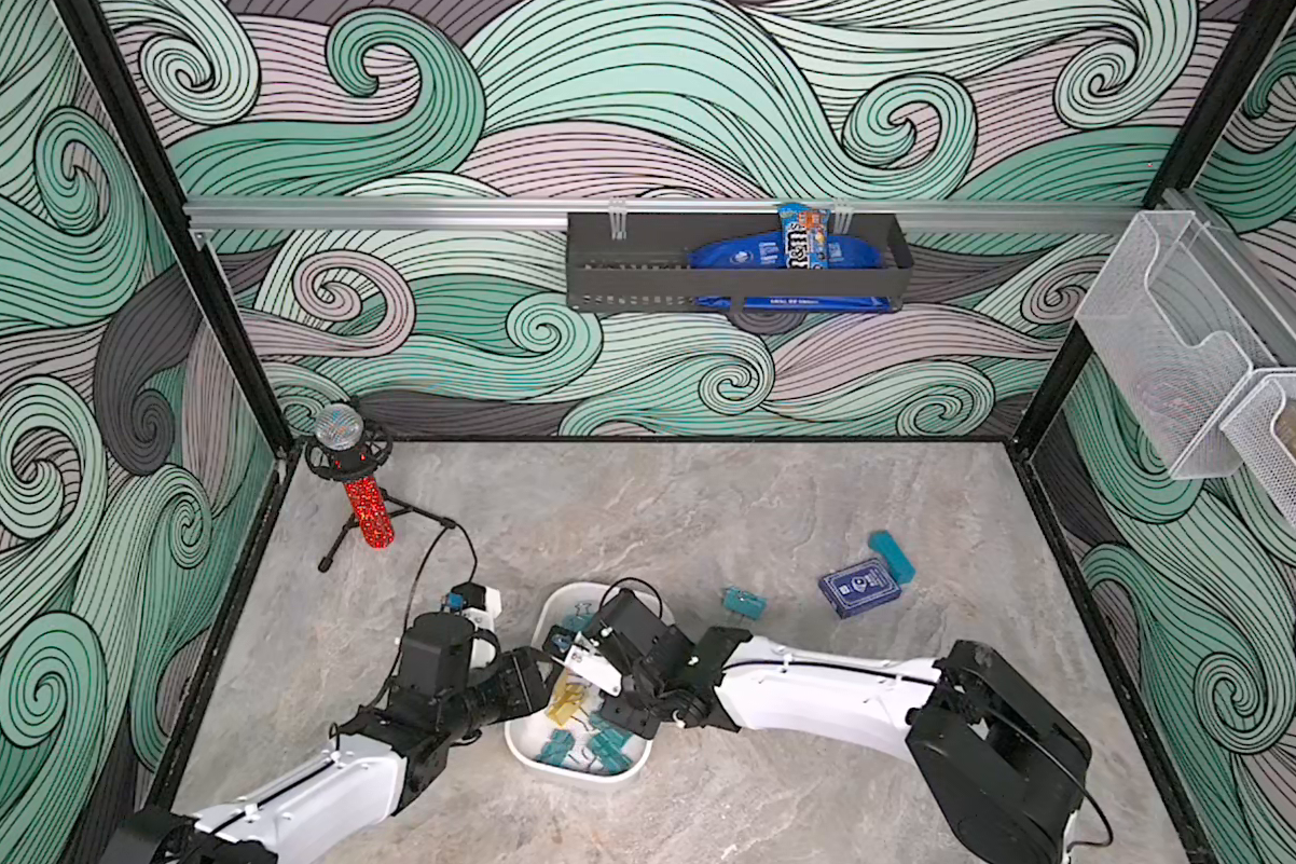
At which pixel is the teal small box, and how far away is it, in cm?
(899, 565), 106.6 cm
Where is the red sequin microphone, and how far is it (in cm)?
(346, 449), 87.6 cm
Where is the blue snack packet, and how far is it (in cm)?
(804, 228), 92.1 cm
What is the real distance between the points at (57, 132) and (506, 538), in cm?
67.1
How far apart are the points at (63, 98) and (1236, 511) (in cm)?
131.5
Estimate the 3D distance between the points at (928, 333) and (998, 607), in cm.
39.7
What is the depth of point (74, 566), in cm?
81.0
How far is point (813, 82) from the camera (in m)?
0.87
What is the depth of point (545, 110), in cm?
90.4
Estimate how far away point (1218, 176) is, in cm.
88.1
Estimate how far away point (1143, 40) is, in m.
0.83
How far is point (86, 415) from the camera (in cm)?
82.6
